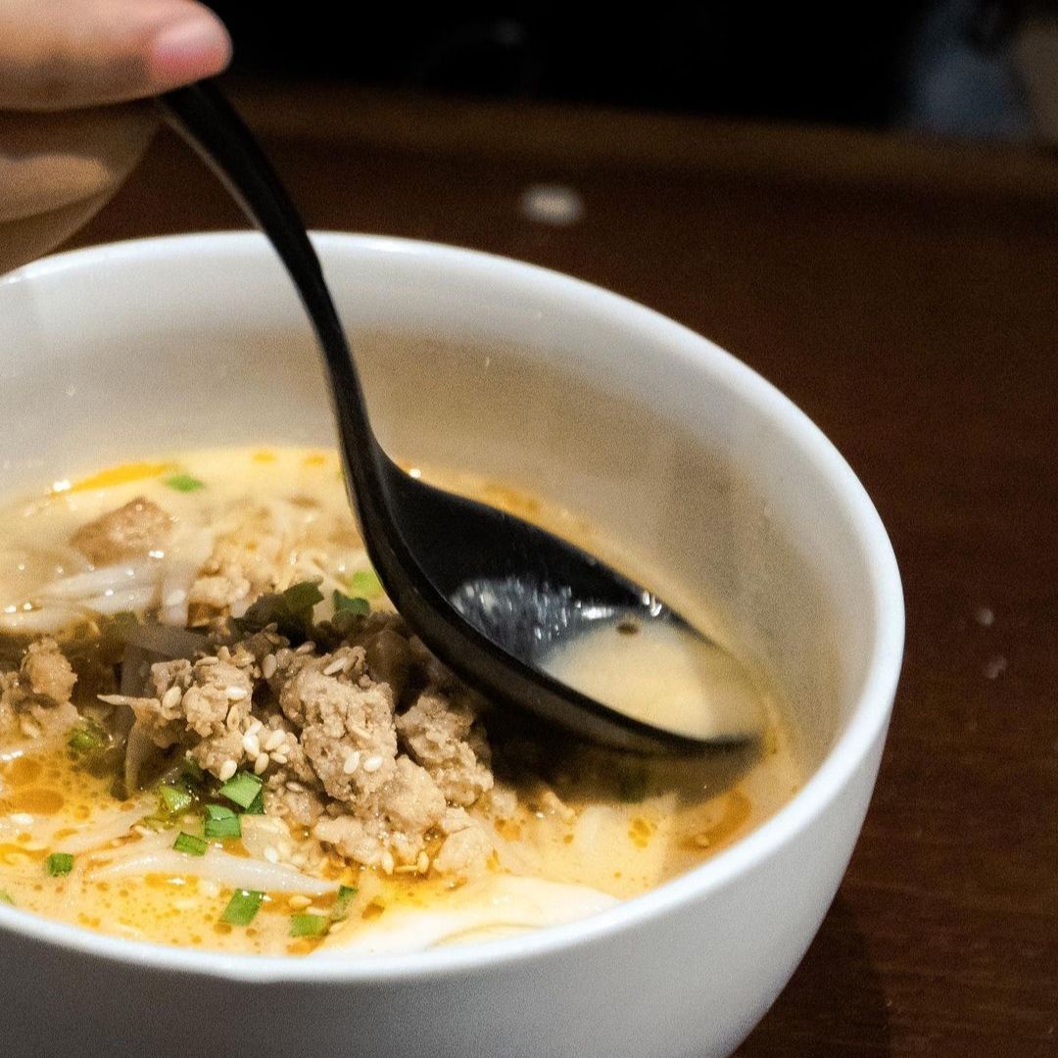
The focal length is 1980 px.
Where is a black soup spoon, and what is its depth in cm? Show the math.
Location: (450, 537)
Endpoints: (159, 103), (650, 753)
Apparent span = sqrt((650 - 159)^2 + (753 - 103)^2) = 815 px
Real span: about 11.8 cm
Depth = focal length * real span / apparent span = 1980 * 11.8 / 815 = 28.7 cm
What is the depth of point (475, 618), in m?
0.289
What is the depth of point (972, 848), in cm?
30.6
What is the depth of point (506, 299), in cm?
32.9
